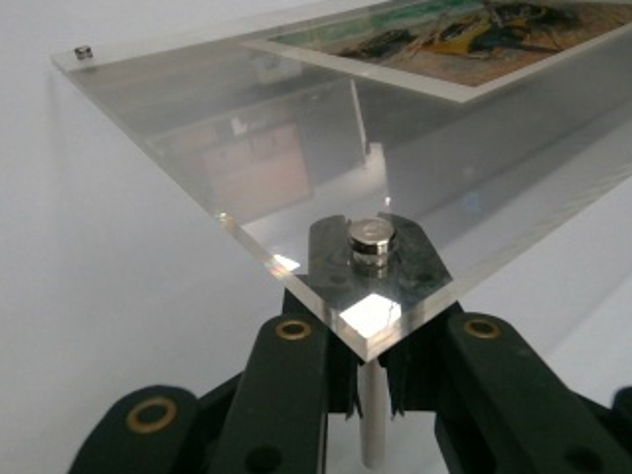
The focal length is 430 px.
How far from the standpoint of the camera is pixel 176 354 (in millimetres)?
135

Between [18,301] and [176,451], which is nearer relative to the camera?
[176,451]

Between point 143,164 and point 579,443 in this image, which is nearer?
point 579,443

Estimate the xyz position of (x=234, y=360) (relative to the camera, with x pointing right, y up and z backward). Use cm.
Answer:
(-2.6, -3.9, -13.5)

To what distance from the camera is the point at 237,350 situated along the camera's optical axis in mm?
137

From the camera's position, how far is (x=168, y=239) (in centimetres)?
16.4

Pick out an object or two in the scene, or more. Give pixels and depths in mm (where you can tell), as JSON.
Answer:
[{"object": "white post", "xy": [374, 409]}, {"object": "round metal stud", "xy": [372, 241], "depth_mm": 83}]

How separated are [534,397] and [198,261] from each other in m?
0.126

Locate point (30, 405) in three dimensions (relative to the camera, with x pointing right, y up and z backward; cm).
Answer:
(-8.2, -4.8, -12.2)

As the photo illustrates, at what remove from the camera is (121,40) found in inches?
10.26

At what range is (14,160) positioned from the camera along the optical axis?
185mm

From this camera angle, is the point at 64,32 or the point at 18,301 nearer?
the point at 18,301

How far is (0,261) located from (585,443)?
17.7cm

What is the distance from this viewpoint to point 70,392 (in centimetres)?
12.5

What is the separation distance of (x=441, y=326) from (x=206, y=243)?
10.8 centimetres

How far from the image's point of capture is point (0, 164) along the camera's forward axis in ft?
0.599

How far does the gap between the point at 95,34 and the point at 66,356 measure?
21.5 cm

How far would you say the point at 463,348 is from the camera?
0.067 metres
